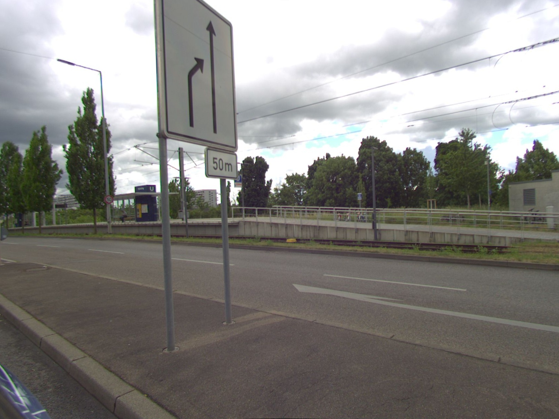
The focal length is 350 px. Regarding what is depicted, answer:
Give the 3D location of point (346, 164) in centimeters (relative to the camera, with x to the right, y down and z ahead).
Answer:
(887, -575, 4579)

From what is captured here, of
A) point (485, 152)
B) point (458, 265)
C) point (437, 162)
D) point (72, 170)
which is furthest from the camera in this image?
point (437, 162)

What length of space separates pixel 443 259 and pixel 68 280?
9.23m

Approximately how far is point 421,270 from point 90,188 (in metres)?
24.2

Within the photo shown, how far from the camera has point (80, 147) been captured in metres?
26.8

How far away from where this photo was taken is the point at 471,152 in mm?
29311

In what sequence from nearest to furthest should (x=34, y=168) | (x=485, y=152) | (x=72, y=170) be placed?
1. (x=72, y=170)
2. (x=485, y=152)
3. (x=34, y=168)

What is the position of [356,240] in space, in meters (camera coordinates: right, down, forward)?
(4.09, 1.62, 18.44)

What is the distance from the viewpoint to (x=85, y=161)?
994 inches

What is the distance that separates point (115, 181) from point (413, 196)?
38334 mm

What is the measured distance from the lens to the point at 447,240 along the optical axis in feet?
51.8

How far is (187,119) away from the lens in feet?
12.0

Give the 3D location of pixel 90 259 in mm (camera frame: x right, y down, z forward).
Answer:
(-6613, 1714, 12360)

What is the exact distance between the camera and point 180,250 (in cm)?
1500

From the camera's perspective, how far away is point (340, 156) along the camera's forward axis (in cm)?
4958

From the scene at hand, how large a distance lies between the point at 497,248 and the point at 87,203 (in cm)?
2535

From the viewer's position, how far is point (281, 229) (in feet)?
71.8

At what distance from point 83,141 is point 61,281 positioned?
2160 centimetres

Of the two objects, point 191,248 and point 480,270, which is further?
point 191,248

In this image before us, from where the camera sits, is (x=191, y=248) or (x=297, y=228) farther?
(x=297, y=228)

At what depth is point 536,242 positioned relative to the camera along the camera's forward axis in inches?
524

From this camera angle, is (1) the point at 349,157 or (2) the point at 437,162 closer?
(2) the point at 437,162

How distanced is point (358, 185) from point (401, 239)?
72.9 ft
